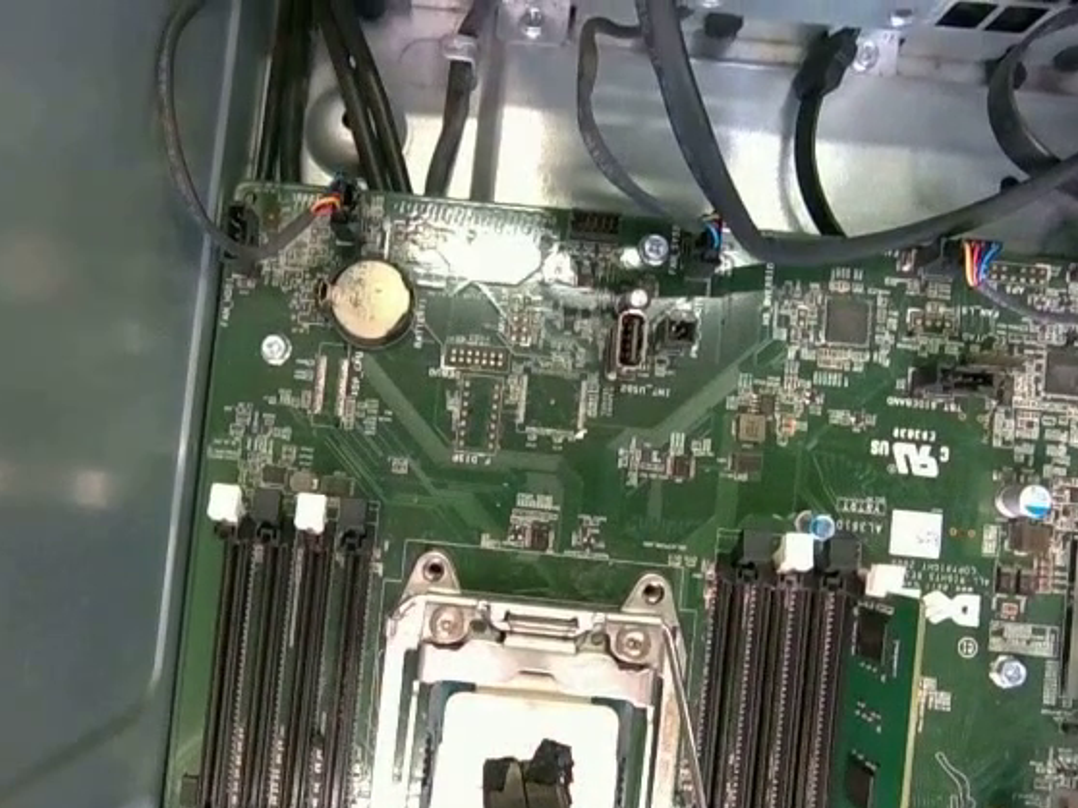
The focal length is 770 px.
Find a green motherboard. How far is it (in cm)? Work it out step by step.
Position in the image: (570, 404)
Opposite edges: (192, 556), (1075, 562)
Size in the image = sqrt((1075 - 192)^2 + (562 - 556)^2) = 883 px
Actual size ≈ 22.8 cm
Depth = focal length * actual size / size in the image = 770 * 22.8 / 883 = 19.9 cm
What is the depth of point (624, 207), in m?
0.212
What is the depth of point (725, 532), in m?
0.197
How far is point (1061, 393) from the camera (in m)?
0.197
